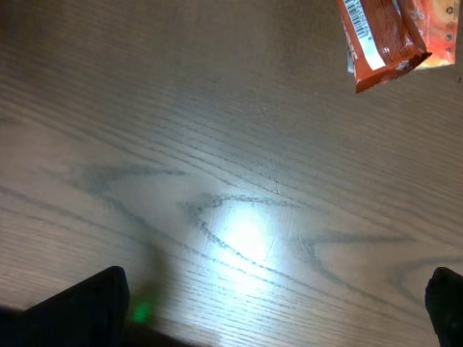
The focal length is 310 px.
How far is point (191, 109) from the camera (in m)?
0.260
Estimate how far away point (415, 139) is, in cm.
26.9
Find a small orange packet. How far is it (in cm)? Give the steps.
Location: (388, 52)
Endpoints: (348, 46), (418, 31)
Span in pixels = sqrt((418 - 348)^2 + (46 - 31)^2) = 72 px
Real span: about 4.4 cm
Depth = focal length * real span / span in pixels = 310 * 4.4 / 72 = 18.9 cm
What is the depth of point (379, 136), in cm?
26.8
